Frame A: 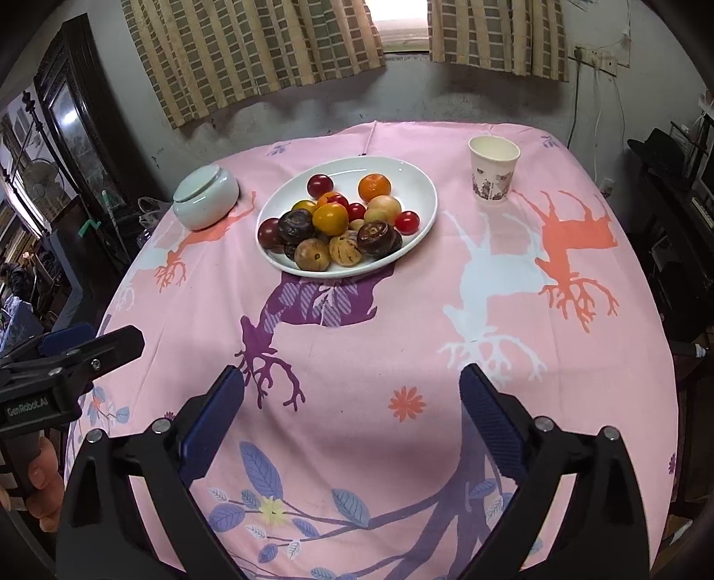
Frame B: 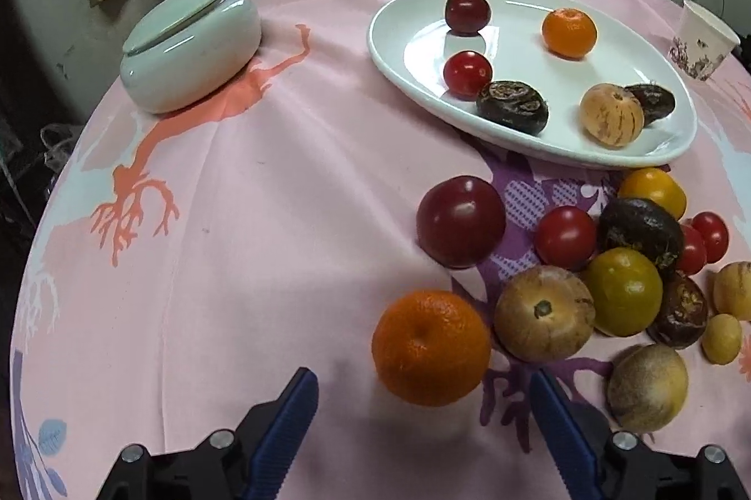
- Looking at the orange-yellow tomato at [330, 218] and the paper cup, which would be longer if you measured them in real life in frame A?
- the paper cup
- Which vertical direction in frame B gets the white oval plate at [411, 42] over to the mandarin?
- down
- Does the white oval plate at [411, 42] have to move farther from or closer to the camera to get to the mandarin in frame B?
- closer
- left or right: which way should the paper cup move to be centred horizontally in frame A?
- left
